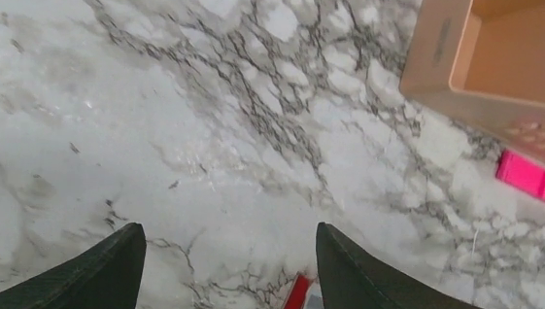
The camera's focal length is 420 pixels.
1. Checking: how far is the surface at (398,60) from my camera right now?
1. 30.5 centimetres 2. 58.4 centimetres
1
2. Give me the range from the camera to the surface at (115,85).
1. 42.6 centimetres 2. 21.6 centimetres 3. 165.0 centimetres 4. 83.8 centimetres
2
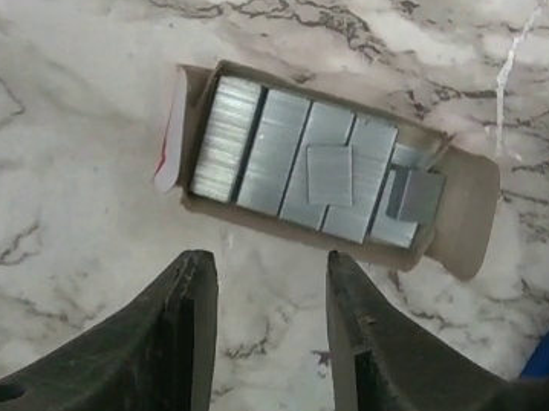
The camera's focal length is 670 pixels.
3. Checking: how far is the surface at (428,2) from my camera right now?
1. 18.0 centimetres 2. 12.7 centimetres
1
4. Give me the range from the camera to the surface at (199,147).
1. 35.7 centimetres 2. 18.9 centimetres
2
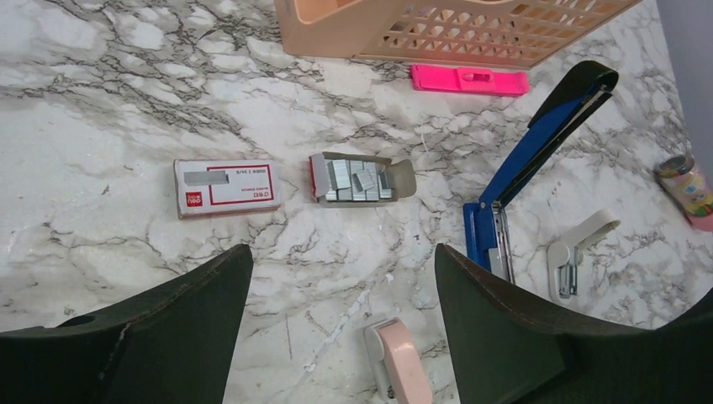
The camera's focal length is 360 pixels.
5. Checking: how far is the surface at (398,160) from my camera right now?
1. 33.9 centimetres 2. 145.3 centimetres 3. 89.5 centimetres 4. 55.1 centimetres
1
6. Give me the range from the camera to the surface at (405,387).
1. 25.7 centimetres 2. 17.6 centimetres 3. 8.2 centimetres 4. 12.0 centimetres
1
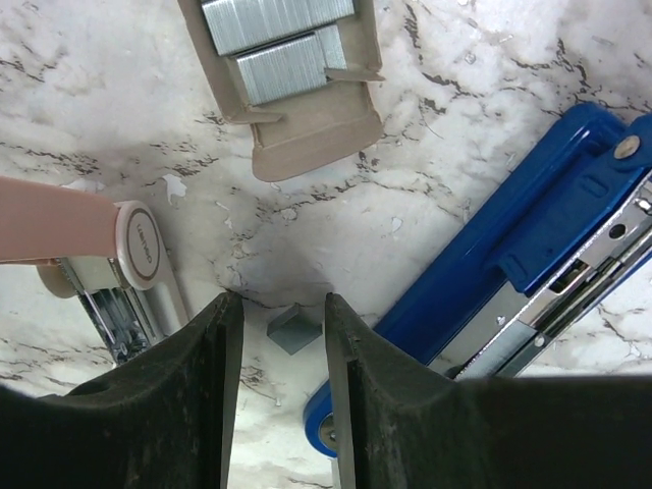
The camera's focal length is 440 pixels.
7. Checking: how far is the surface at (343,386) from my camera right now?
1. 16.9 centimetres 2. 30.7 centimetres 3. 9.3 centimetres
3
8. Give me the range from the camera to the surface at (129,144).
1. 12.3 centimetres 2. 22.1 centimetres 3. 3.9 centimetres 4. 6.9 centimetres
1
